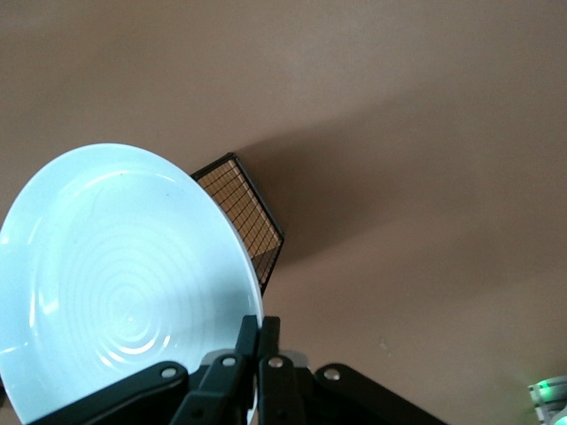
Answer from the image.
When you look at this picture and think about how far things are from the camera, which would you say is nearer, point column 94, row 303 or point column 523, row 96?
point column 94, row 303

Please tell me the depth of point column 199, row 142 as seen from the camera.
51.3cm

Determine the distance from point column 155, row 209 to point column 205, row 91.
36.2cm

Now find how far point column 199, row 142 is from point column 260, row 172.
10.1cm

Estimate the distance from the camera to point column 96, row 18.
47.2cm

Which is nearest the camera out of point column 205, row 91 and point column 155, row 209?
point column 155, row 209

Estimate the camera's range to point column 260, row 172.
51.5cm

